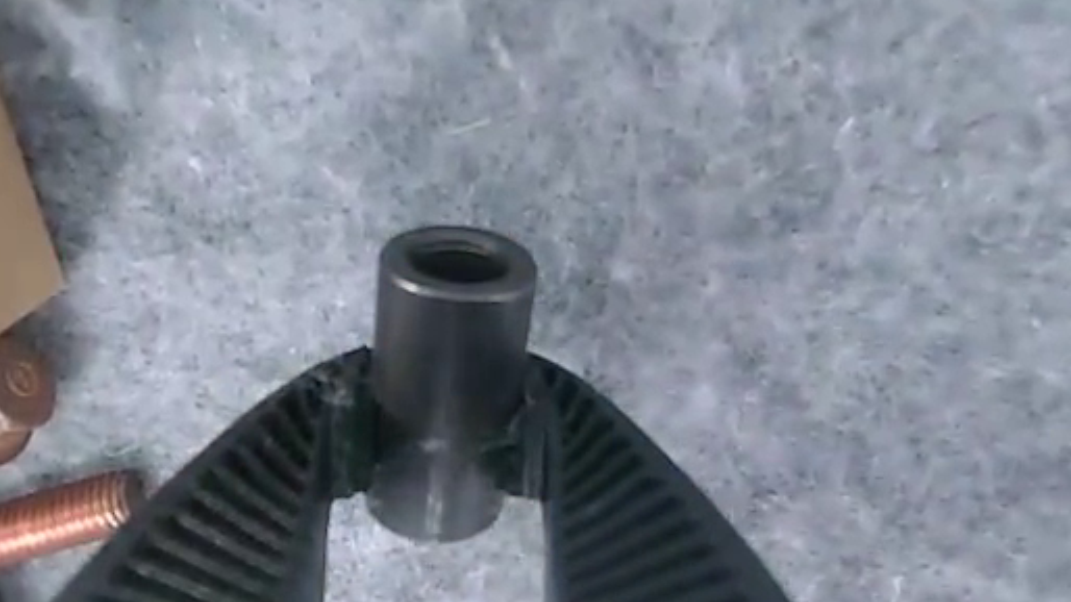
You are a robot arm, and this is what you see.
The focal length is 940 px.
> I want to know how far the upright black sleeve is from the camera. In metres, please. Number only.
0.105
> Estimate the upright black sleeve's real width, not how big it looks in the image. In metres, please. Number only.
0.019
> Check the length of the upright black sleeve. In metres, please. Number only.
0.039
